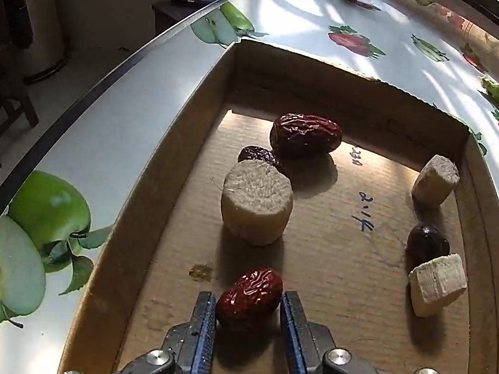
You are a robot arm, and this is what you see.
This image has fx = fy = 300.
1. To help someone find the wrinkled red date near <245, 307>, should I tell them to look right of the dark fruit near <428, 244> in the image? Format: JSON
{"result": "no"}
2. Hooking the dark fruit near <428, 244> and towing it leftward across the picture would take it which way, toward the centre or away from the centre? Format: JSON
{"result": "toward the centre"}
3. If a gradient fades the image to black at its bottom edge, which of the dark fruit near <428, 244> or the wrinkled red date would be dimmed more? Format: JSON
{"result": "the wrinkled red date"}
4. With y pointing up, when moving the mouse from the dark fruit near <428, 244> to the wrinkled red date, is the vertical offset positive or negative? Format: JSON
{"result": "negative"}
